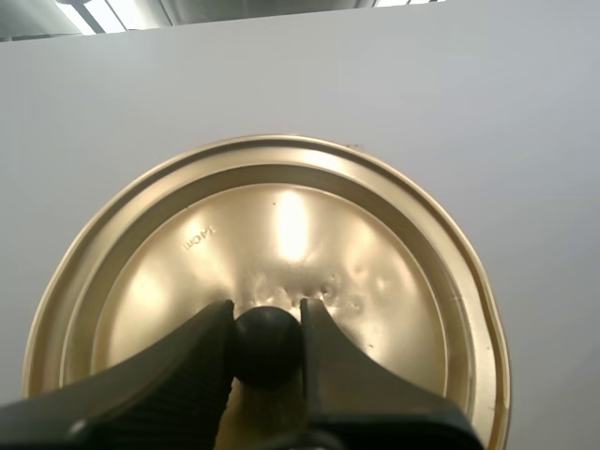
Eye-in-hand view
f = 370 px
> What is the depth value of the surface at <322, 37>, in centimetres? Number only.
44
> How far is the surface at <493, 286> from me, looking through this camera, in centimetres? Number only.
41
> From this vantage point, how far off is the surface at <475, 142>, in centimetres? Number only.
43
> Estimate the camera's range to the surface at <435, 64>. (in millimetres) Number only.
442
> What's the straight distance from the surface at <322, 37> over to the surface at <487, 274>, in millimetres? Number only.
338
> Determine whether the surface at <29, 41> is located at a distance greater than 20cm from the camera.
yes
